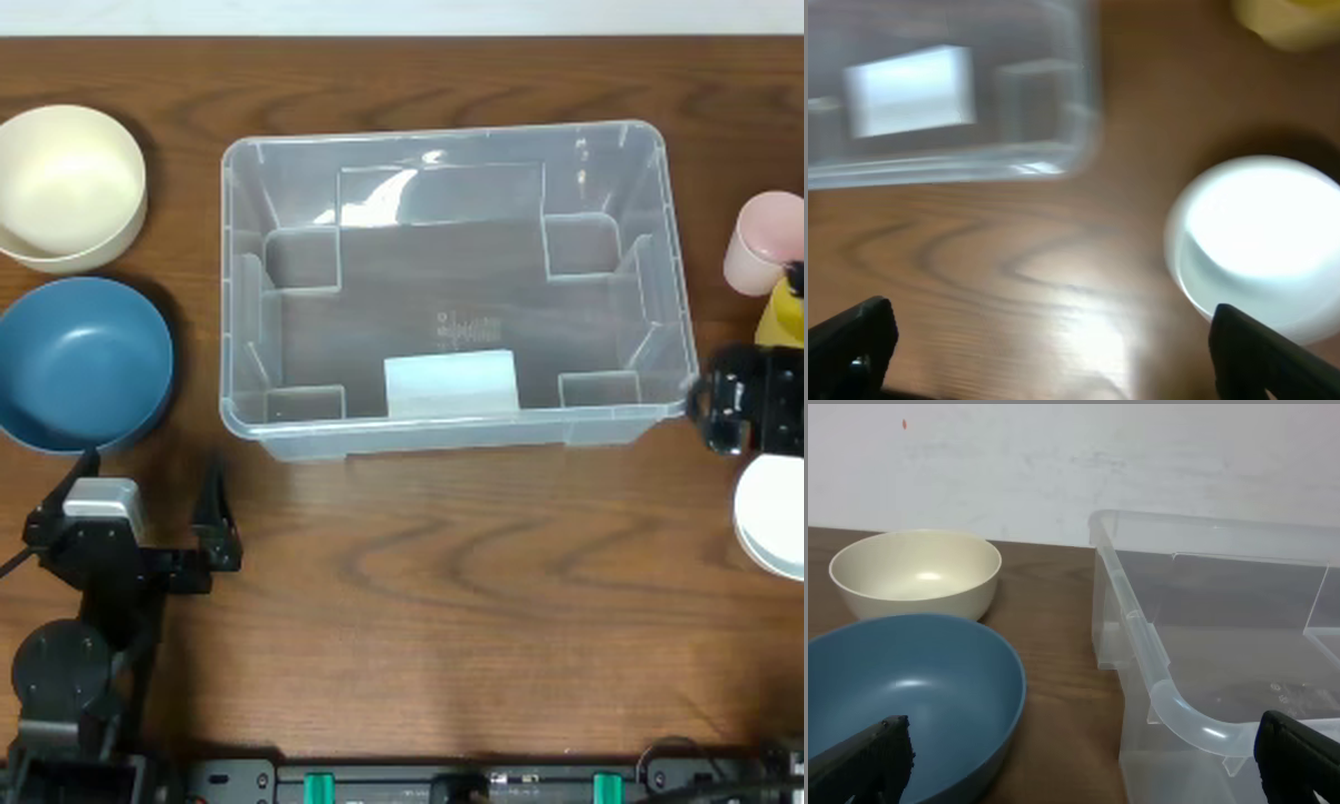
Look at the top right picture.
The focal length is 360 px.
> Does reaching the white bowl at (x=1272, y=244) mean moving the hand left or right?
Going by the photo, right.
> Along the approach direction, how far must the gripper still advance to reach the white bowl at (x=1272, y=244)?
16.8 cm ahead.
